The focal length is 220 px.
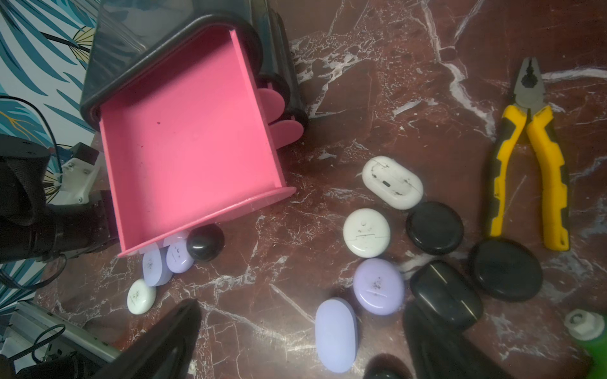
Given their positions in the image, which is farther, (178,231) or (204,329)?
(204,329)

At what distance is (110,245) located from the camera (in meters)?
0.304

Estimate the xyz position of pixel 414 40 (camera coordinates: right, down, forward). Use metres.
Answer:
(0.148, -0.187, 0.291)

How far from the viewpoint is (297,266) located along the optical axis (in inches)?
10.77

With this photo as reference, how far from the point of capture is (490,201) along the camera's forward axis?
0.682 ft

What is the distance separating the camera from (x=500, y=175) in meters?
0.207

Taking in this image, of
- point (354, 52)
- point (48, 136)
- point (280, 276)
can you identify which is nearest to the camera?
point (280, 276)

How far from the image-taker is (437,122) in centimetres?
25.5

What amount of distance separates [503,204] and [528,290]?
0.221 feet

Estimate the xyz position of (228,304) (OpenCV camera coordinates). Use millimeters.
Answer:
(-103, 146, 295)

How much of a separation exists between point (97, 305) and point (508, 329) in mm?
597

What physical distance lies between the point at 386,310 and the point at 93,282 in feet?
1.737

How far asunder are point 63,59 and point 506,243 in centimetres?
95.4

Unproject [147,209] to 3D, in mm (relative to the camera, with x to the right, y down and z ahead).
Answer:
(-164, 19, 225)

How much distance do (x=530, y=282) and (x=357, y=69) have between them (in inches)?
11.31

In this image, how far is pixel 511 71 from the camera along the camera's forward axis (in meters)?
0.239

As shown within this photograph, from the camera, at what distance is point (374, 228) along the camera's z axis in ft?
0.762

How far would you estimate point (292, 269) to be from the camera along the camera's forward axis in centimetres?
27.5

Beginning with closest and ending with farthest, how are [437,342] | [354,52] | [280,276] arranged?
[437,342]
[280,276]
[354,52]

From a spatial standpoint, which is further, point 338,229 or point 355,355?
point 338,229

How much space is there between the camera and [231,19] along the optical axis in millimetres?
166

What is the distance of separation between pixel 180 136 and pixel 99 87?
0.074 metres

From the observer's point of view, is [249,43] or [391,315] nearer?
[249,43]
